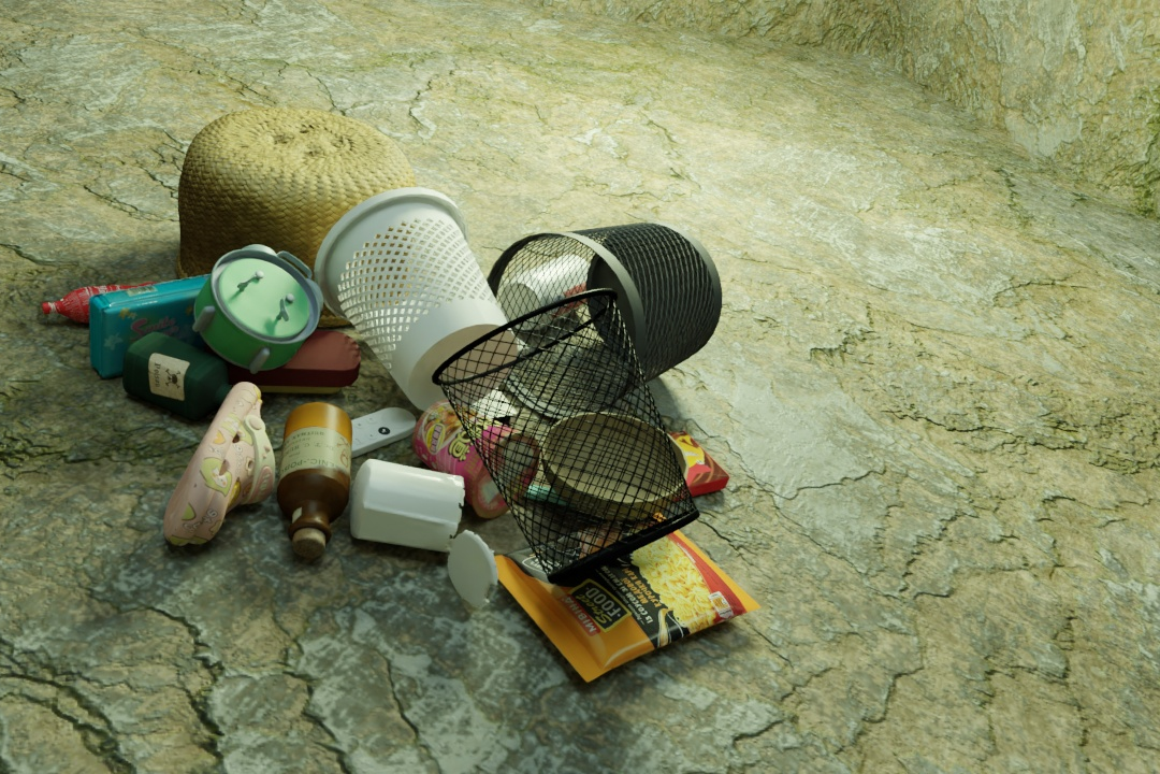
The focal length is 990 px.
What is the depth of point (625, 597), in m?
0.922
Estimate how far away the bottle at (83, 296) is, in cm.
114.5
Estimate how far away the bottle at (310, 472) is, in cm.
93.8
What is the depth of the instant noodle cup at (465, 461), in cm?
101.7
